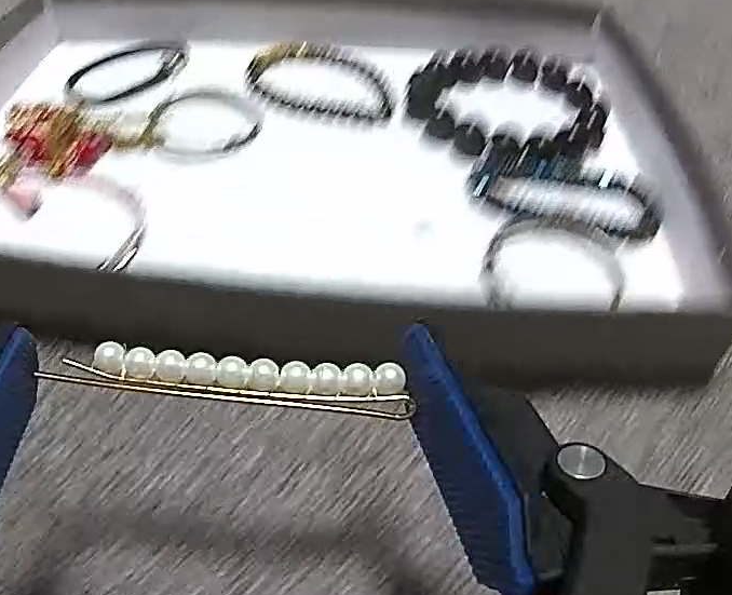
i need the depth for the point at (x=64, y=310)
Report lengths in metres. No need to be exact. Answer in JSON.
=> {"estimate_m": 0.18}
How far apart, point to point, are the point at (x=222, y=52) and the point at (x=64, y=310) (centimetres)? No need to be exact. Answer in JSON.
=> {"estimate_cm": 18}
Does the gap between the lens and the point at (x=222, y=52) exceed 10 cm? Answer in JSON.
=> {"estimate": true}
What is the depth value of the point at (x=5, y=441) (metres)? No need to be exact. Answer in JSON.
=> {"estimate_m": 0.09}
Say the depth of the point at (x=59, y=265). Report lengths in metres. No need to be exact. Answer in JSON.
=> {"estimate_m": 0.16}
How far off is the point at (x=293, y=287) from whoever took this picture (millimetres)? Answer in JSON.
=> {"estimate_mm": 165}
